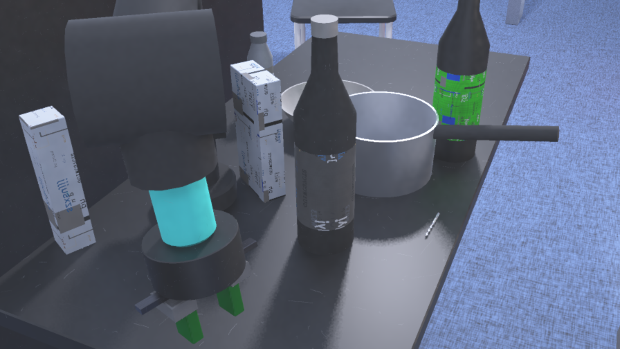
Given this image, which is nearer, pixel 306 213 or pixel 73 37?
pixel 73 37

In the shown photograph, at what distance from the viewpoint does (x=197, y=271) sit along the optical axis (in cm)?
45.7

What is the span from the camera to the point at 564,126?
2669mm

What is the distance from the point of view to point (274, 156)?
0.882 meters

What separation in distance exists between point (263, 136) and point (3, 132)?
16.33 inches

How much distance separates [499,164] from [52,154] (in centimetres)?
196.4

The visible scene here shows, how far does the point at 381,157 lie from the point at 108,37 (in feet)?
1.791

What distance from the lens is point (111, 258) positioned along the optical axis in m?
0.809

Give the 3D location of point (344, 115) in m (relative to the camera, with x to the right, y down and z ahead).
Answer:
(0.040, -0.067, 0.715)

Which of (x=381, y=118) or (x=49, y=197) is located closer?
(x=49, y=197)

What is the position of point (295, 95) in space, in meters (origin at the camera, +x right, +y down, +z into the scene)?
(-0.026, -0.146, 1.151)

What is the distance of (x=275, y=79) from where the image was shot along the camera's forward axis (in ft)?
2.726

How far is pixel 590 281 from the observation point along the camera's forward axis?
1835mm

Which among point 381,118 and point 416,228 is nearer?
point 416,228

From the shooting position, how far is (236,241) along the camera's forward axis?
0.477m

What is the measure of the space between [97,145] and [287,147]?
64.7 cm

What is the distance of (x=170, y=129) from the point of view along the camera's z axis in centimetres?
41.1

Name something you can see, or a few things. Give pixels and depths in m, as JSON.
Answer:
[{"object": "box", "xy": [58, 178], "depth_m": 0.766}, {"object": "bottle", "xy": [324, 149], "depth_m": 0.724}, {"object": "pot", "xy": [414, 154], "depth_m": 0.891}]
